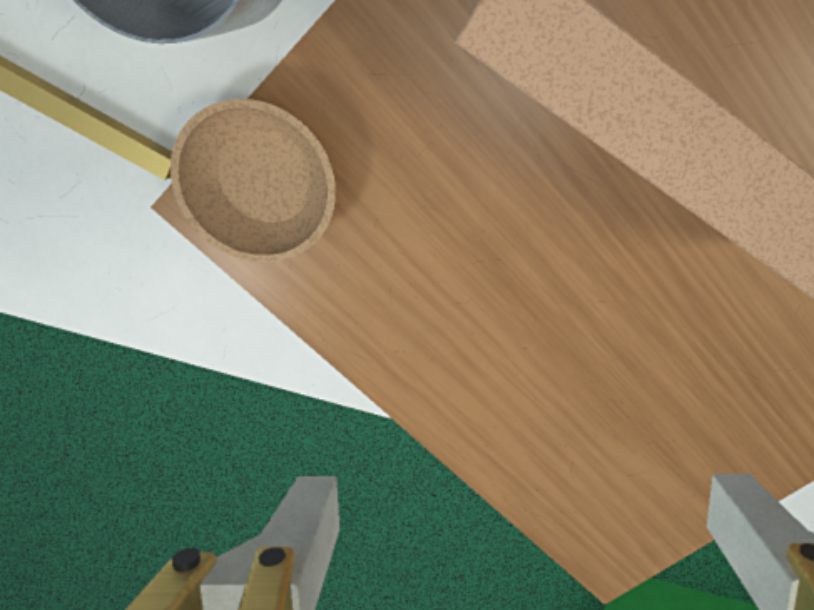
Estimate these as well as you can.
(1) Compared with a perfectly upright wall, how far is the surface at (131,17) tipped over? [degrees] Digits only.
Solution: 4
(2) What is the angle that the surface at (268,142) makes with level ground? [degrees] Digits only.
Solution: 0
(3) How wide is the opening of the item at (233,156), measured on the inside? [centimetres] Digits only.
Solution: 7.6
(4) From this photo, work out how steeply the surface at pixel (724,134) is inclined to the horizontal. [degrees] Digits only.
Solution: 0
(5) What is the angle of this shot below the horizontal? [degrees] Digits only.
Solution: 65
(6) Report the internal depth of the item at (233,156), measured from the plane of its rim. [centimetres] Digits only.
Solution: 1.9
